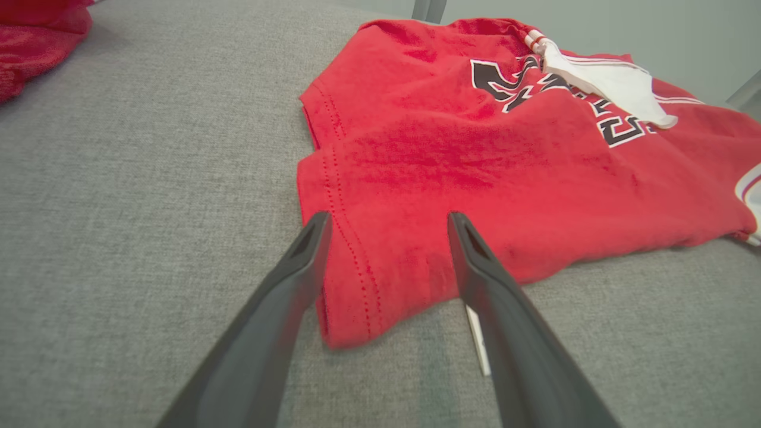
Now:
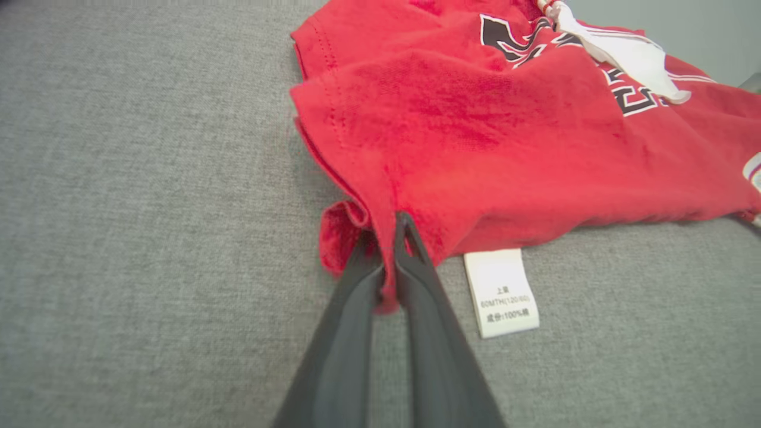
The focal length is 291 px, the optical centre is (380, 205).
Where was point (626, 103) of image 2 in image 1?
[614, 134]
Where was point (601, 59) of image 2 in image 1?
[588, 90]
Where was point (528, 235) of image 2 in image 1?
[522, 276]
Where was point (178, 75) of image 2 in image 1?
[201, 142]
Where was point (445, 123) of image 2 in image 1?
[441, 171]
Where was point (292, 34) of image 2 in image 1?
[300, 97]
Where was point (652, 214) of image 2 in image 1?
[644, 243]
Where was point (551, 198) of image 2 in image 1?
[544, 235]
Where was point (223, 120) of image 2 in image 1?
[242, 182]
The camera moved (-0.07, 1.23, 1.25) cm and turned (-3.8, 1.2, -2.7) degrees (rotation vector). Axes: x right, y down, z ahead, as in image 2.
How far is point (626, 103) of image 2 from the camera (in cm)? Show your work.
In image 1: (614, 134)
Lens distortion: too large to triangulate
Depth by eye ~ 19.4 cm
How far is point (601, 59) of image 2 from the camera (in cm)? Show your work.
In image 1: (588, 90)
Lens distortion: too large to triangulate
Depth by eye ~ 21.9 cm
